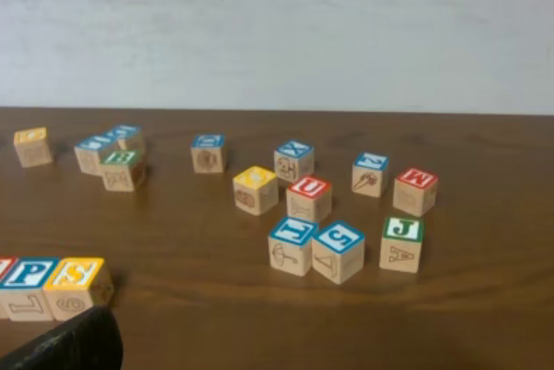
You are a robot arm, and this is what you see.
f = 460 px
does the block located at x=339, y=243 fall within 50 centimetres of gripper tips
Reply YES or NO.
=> YES
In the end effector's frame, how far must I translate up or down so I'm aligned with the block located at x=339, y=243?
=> down: 11.4 centimetres
